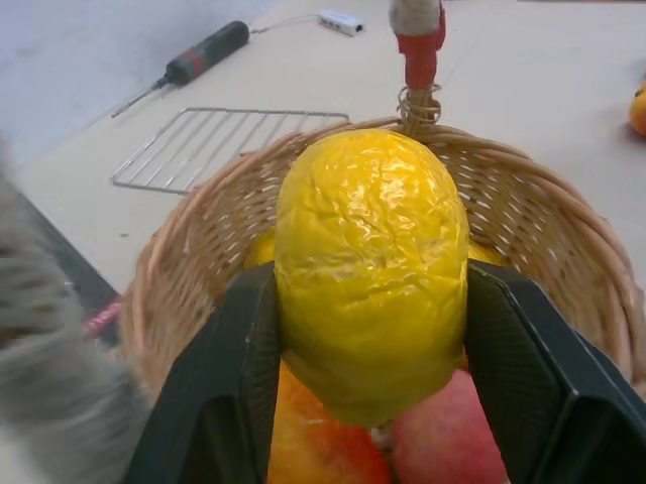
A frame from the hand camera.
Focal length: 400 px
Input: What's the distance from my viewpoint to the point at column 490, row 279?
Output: The camera is 8.1 cm from the point at column 490, row 279.
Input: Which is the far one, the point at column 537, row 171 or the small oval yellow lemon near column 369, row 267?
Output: The point at column 537, row 171 is the more distant one.
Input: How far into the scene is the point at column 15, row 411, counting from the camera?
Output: Somewhere near 12.1 cm.
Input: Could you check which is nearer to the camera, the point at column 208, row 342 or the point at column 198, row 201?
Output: The nearer one is the point at column 208, row 342.
